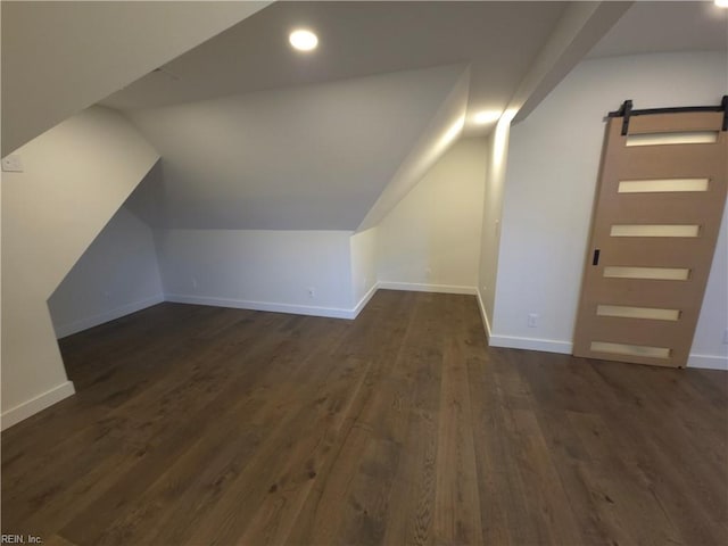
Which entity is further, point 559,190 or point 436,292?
point 436,292

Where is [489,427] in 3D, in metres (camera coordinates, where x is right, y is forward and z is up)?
(0.81, 1.88, -0.99)

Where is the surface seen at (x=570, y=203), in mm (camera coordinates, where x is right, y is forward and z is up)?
(1733, 2455, 587)

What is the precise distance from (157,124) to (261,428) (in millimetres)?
2622

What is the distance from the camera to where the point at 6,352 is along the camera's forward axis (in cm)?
186

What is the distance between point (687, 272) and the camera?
2.34 meters

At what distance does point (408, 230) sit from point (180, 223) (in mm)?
3219

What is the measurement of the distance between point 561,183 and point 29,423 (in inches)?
168

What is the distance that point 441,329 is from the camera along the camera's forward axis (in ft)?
11.0

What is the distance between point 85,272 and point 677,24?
554 centimetres

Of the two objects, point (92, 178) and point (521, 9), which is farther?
point (92, 178)

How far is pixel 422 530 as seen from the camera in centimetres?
129

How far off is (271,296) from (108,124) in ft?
7.62

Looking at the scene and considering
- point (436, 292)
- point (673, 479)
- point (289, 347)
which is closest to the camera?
point (673, 479)

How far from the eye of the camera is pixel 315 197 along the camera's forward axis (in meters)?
2.97

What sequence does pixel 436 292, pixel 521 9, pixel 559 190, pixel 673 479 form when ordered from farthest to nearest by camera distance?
1. pixel 436 292
2. pixel 559 190
3. pixel 673 479
4. pixel 521 9

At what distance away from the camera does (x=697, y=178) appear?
7.10 ft

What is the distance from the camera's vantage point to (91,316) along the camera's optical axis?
3.46 m

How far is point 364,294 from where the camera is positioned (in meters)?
4.18

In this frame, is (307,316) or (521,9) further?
(307,316)

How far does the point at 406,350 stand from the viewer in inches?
112

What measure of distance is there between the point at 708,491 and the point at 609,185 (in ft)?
6.50

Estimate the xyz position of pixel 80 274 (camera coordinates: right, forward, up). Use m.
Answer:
(-3.23, 3.32, -0.02)
